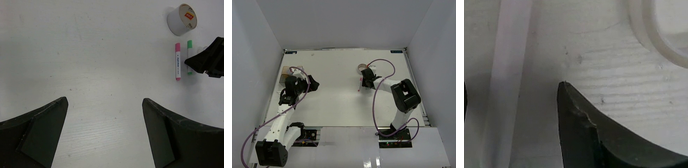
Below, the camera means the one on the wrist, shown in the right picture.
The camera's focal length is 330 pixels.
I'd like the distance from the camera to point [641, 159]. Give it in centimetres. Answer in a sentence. Relative to the camera, point [641, 159] sits at a depth of 7.1 centimetres.
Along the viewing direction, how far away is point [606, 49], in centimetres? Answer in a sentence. From the lens, point [606, 49] is about 15.1 centimetres away.
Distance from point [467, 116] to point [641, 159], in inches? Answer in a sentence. The actual distance between point [641, 159] and point [467, 116] is close to 3.9 inches.
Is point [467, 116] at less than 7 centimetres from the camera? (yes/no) No
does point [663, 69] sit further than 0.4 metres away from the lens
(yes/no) No
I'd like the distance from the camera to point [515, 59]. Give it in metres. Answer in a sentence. Measured from the camera, point [515, 59] is 0.143 metres away.
